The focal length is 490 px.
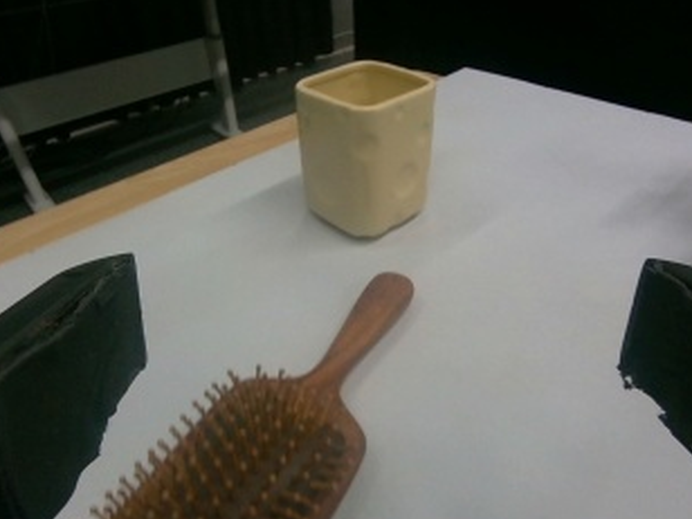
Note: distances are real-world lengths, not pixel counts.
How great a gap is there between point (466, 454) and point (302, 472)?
0.086 meters

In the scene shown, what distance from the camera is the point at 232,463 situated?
0.214m

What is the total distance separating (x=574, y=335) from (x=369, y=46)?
935 mm

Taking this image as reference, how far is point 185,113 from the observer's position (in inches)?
85.74

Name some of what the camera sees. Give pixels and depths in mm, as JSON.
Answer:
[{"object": "brush", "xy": [270, 434], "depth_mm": 227}, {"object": "cup", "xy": [367, 144], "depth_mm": 333}]

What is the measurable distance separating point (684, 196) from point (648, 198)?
3.2 centimetres

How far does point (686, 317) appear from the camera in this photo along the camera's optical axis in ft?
0.244

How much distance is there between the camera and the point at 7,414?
56mm

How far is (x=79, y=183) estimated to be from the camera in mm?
1700

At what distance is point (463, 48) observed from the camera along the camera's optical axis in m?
0.929

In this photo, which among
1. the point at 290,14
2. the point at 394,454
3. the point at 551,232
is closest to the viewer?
the point at 394,454

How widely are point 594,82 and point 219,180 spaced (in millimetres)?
649

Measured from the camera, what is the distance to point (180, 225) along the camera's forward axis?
16.44 inches

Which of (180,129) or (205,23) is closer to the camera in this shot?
(205,23)

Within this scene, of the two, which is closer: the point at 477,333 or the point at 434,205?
the point at 477,333

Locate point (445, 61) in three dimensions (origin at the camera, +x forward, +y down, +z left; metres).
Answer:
(0.976, -0.396, -0.200)

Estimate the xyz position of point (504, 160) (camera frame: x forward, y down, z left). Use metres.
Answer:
(0.489, -0.099, -0.158)

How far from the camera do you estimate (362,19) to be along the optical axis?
3.461 feet
